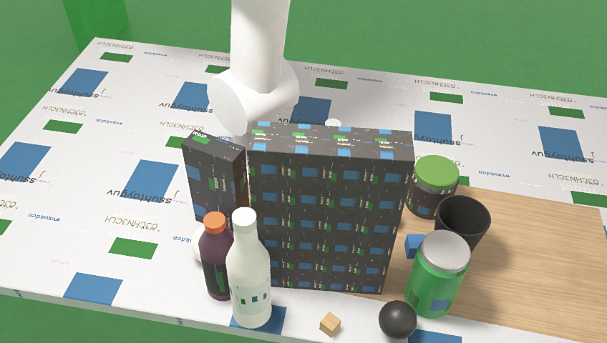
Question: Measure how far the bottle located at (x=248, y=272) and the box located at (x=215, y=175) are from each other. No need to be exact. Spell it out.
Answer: nineteen centimetres

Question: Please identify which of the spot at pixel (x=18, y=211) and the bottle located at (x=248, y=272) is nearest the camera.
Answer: the bottle located at (x=248, y=272)

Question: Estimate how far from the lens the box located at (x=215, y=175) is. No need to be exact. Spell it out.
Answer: eighty centimetres

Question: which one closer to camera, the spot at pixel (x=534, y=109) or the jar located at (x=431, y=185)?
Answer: the jar located at (x=431, y=185)

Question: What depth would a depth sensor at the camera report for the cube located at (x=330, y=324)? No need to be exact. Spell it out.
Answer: seventy-six centimetres

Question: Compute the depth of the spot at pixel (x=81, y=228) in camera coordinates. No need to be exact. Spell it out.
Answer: ninety centimetres

